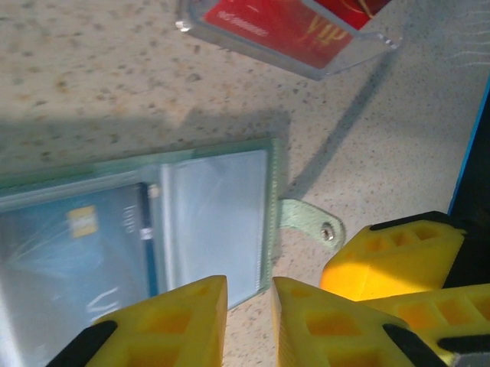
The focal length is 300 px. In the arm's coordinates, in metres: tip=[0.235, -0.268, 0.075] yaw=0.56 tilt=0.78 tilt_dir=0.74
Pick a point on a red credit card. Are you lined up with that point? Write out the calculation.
Red credit card: pixel (285, 26)
Spot straight below the gripper: (161, 229)
Error right in the picture: about 0.064 m
Error up in the picture: about 0.085 m
Picture right, in the arm's axes = (cos(yaw), sin(yaw)) = (cos(0.56), sin(0.56)) = (0.847, 0.531)
Picture up, in the arm's axes = (-sin(yaw), cos(yaw)) = (-0.531, 0.847)
Move = error right * picture right + error up * picture up = 0.064 * (0.847, 0.531) + 0.085 * (-0.531, 0.847) = (0.009, 0.106) m
New position = tip + move = (0.235, -0.268) + (0.009, 0.106) = (0.244, -0.162) m
Distance to move = sqrt(0.009^2 + 0.106^2) = 0.106 m
Lined up (within 0.02 m)? 0.106 >= 0.02, so no
